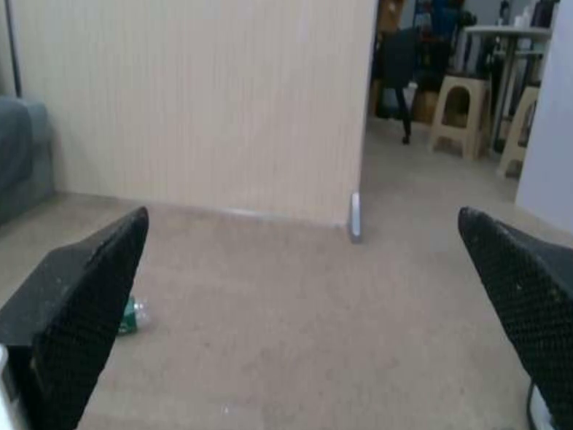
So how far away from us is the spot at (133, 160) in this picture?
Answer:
1475 mm
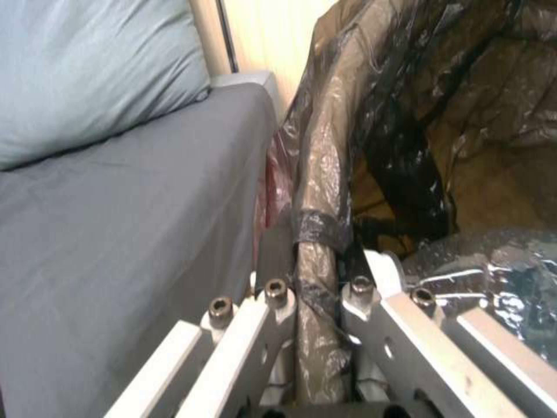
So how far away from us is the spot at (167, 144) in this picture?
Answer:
626 mm
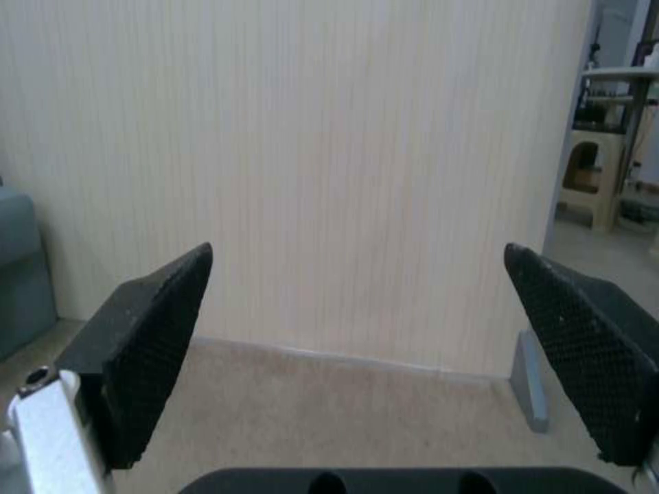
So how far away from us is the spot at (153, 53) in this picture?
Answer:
718 mm
